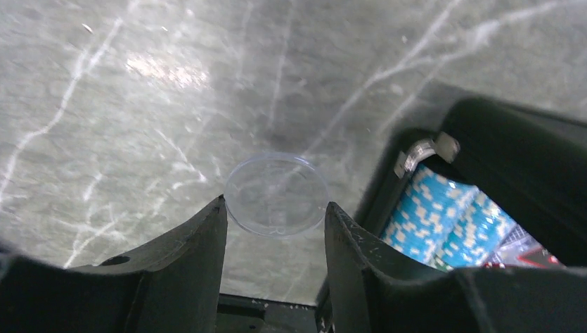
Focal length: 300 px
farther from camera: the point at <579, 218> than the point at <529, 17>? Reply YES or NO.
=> NO
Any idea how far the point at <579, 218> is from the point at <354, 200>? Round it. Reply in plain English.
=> Around 15cm, point to point.
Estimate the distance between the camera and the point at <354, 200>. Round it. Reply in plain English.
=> The camera is 23cm from the point at <354, 200>.
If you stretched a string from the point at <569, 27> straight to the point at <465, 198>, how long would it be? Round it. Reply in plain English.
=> About 12cm apart.
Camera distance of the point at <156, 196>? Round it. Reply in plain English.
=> Maybe 21cm.
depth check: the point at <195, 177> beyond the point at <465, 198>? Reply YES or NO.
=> YES
